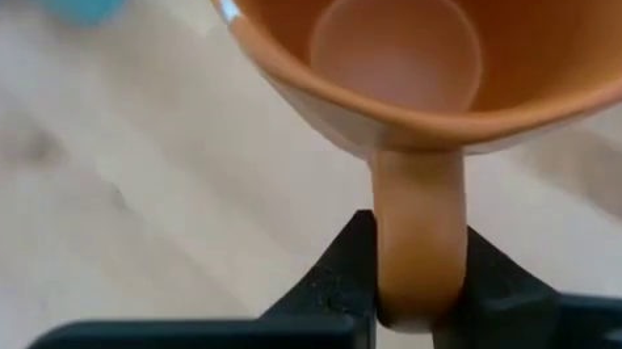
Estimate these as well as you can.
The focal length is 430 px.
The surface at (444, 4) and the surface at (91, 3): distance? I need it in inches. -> approx 13.8 in
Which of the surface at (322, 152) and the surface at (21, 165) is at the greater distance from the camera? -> The farther one is the surface at (21, 165).
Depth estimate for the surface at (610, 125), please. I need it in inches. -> 10.4 in or so.
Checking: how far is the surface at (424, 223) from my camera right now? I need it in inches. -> I'd say 2.8 in.
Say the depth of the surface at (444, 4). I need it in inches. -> That's 5.4 in.
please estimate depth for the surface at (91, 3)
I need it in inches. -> The camera is 15.0 in from the surface at (91, 3).
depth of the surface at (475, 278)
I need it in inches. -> 2.6 in or so.
